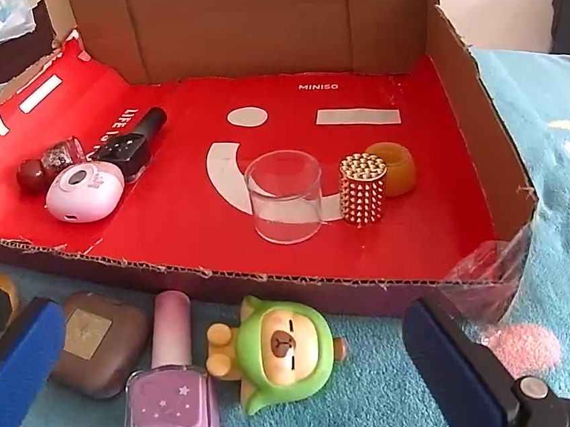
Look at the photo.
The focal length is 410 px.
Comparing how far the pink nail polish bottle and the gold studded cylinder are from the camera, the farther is the gold studded cylinder.
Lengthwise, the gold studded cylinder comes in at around 0.039 metres.
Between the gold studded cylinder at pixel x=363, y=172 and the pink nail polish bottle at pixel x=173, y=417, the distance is 0.146 metres.
